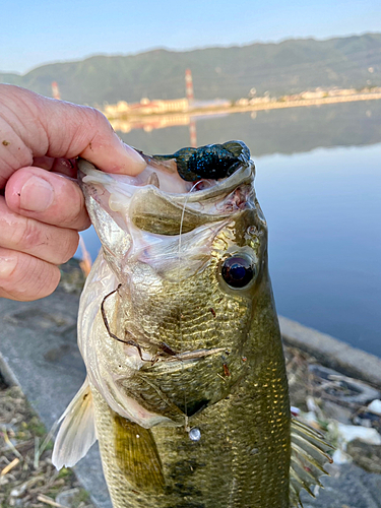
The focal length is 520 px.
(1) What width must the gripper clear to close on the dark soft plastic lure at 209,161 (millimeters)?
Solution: 14 mm
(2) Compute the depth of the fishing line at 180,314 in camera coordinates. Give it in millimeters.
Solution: 200 mm
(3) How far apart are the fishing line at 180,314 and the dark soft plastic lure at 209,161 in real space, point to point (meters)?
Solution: 0.060 m
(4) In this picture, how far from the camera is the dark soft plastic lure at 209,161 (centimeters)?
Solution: 19.9 cm
